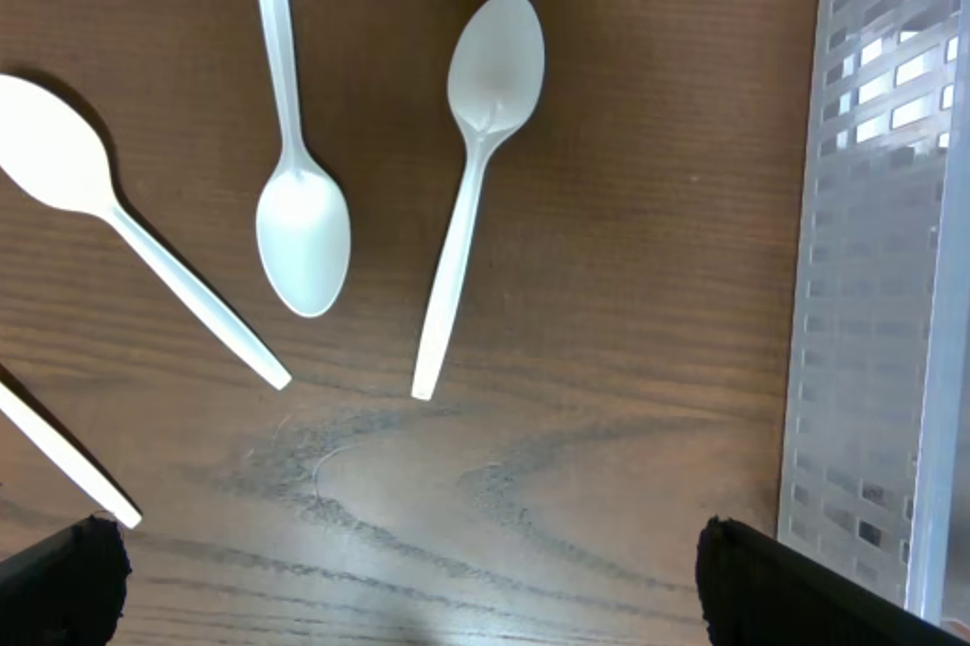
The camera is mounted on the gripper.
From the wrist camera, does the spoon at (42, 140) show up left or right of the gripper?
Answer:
left
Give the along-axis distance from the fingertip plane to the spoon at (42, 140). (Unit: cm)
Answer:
about 18.3 cm
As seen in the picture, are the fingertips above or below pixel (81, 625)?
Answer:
above
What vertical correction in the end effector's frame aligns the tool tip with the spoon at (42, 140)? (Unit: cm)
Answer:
up 3.5 cm
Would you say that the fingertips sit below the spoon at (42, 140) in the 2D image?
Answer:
yes
